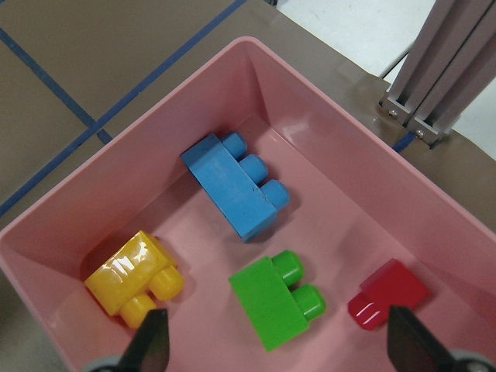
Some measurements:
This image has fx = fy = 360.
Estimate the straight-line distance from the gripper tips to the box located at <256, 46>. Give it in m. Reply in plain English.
Straight-line range from the fingertips to the box located at <256, 46>: 0.203 m.
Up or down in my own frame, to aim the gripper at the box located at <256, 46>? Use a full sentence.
In the gripper's own frame, pointing straight at the box located at <256, 46> requires the gripper to move up.
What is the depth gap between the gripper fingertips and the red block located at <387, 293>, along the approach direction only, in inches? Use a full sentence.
In the gripper's forward direction, the gap from the tips to the red block located at <387, 293> measures 4.9 in.
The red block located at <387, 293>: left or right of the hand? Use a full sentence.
With the gripper as reference, the red block located at <387, 293> sits to the right.
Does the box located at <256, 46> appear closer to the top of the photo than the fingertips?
Yes.
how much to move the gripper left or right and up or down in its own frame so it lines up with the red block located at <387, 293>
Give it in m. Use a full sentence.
To center the red block located at <387, 293> on the tool axis, the gripper moves 0.099 m right and 0.042 m down.
